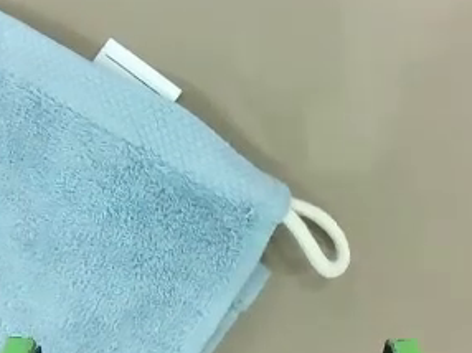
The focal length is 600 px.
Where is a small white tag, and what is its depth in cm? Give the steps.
Position in the image: (111, 55)
Edges: (101, 50), (180, 89)
Span in pixels = √((180 − 101)² + (89 − 50)²) = 88 px
Actual span ≈ 3.0 cm
Distance from the camera = focal length × actual span / span in pixels = 600 × 3.0 / 88 = 20.5 cm
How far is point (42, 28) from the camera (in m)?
0.195
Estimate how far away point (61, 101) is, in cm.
19.7
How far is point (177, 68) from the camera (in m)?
0.197
